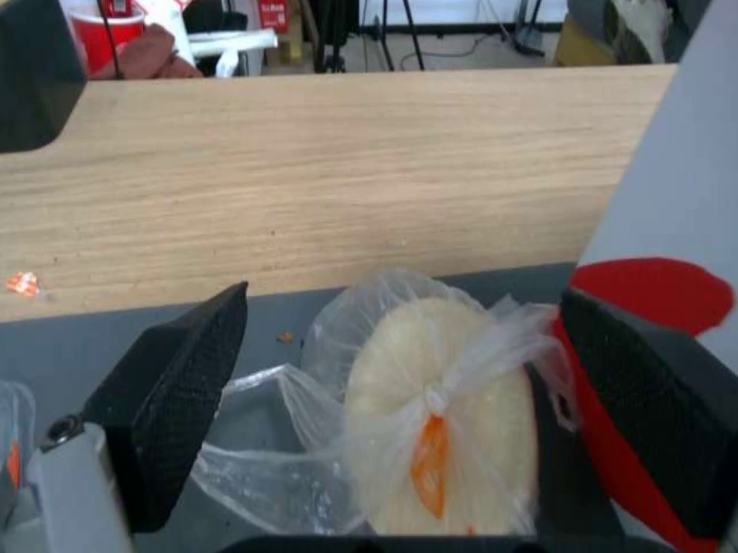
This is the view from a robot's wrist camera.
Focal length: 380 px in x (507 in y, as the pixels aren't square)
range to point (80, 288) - 23.5 cm
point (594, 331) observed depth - 10.3 cm
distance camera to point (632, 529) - 15.4 cm
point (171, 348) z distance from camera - 8.6 cm
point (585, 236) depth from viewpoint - 27.5 cm
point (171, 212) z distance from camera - 27.7 cm
